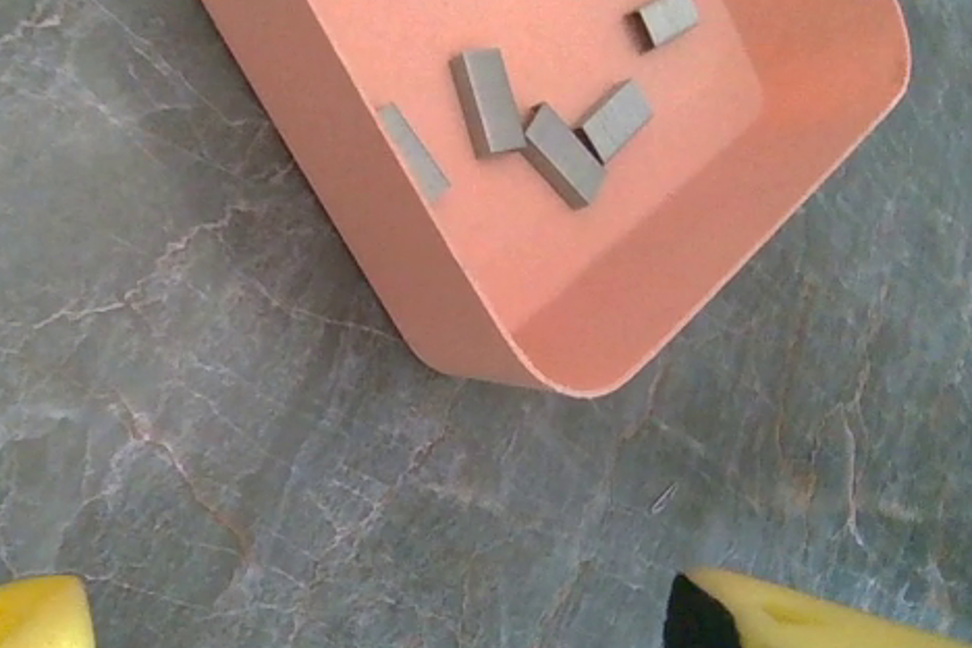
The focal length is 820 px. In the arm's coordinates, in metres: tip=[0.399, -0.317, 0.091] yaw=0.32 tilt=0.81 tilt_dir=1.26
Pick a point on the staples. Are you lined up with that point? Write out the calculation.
Staples: pixel (491, 98)
Going straight down, the gripper lands at: (176, 553)
Error right in the image ≈ 0.072 m
Error up in the image ≈ 0.104 m
Image right, in the arm's axes = (cos(yaw), sin(yaw)) = (cos(0.32), sin(0.32)) = (0.949, 0.315)
Image up, in the arm's axes = (-sin(yaw), cos(yaw)) = (-0.315, 0.949)
Move = error right × image right + error up × image up = 0.072 × (0.949, 0.315) + 0.104 × (-0.315, 0.949) = (0.036, 0.121) m
New position = tip + move = (0.399, -0.317) + (0.036, 0.121) = (0.435, -0.196) m
Length of the move = √(0.036² + 0.121²) = 0.126 m
Lined up (within 0.02 m)? 0.126 ≥ 0.02, so no
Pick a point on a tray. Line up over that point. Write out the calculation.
Tray: pixel (291, 82)
Going straight down, the gripper lands at: (176, 553)
Error right in the image ≈ 0.012 m
Error up in the image ≈ 0.089 m
Image right, in the arm's axes = (cos(yaw), sin(yaw)) = (cos(0.32), sin(0.32)) = (0.949, 0.315)
Image up, in the arm's axes = (-sin(yaw), cos(yaw)) = (-0.315, 0.949)
Move = error right × image right + error up × image up = 0.012 × (0.949, 0.315) + 0.089 × (-0.315, 0.949) = (-0.017, 0.088) m
New position = tip + move = (0.399, -0.317) + (-0.017, 0.088) = (0.382, -0.229) m
Length of the move = √((-0.017)² + 0.088²) = 0.090 m
Lined up to begin with (within 0.02 m)? 0.090 ≥ 0.02, so no
